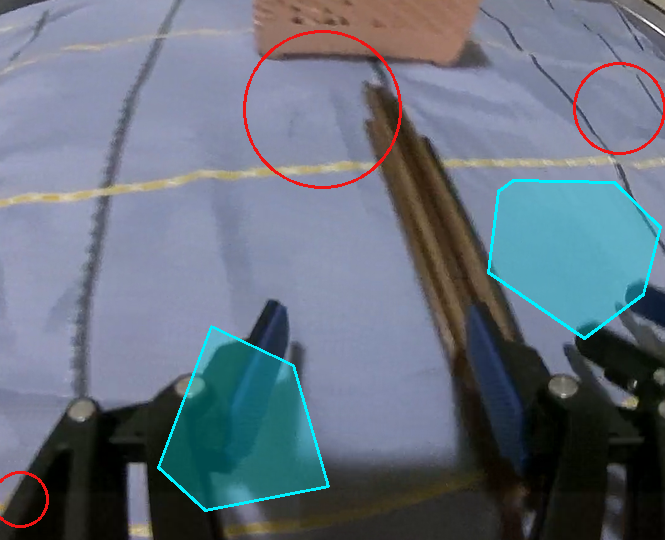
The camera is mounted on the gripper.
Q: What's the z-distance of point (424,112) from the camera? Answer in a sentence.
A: By my estimate, point (424,112) is 220 mm from the camera.
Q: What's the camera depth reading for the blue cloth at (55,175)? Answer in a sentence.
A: The blue cloth at (55,175) appears at a camera distance of 167 mm.
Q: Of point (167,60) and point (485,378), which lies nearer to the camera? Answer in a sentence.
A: Comparing how far point (167,60) and point (485,378) are from the camera, the nearer is point (485,378).
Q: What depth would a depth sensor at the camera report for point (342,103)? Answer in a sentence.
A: In this image, the depth of point (342,103) is roughly 215 mm.
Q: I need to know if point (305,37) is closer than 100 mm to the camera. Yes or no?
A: No.
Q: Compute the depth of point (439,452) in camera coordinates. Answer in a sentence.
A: The picture puts point (439,452) at a depth of 135 mm.
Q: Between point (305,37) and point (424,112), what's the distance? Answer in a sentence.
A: A straight line from point (305,37) to point (424,112) would be 95 mm long.
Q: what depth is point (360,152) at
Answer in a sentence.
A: Point (360,152) sits 198 mm from the camera.
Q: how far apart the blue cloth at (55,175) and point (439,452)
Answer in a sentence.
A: The distance of the blue cloth at (55,175) from point (439,452) is about 226 mm.
